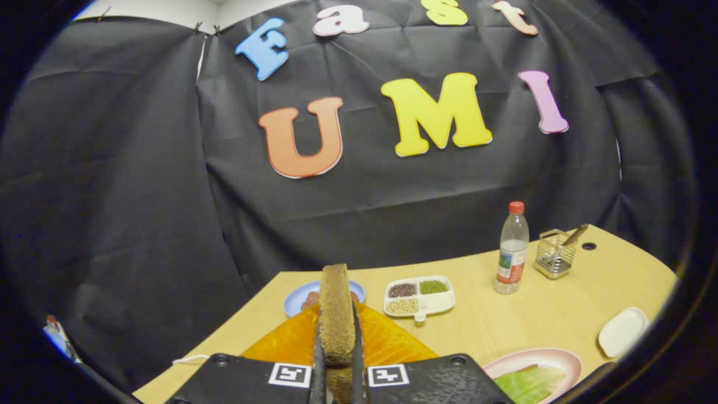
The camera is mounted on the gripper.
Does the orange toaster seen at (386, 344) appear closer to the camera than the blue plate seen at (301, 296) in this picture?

Yes.

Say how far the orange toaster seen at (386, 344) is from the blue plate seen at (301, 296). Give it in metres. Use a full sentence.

The Euclidean distance from the orange toaster seen at (386, 344) to the blue plate seen at (301, 296) measures 0.551m.

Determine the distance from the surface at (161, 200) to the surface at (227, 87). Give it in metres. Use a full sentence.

A straight line from the surface at (161, 200) to the surface at (227, 87) would be 0.571m long.

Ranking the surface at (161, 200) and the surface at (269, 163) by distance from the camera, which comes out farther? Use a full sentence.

Of the surface at (161, 200) and the surface at (269, 163), the one with the larger depth is the surface at (269, 163).

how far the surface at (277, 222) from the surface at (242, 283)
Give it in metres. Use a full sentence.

The distance separating the surface at (277, 222) and the surface at (242, 283) is roughly 0.340m.

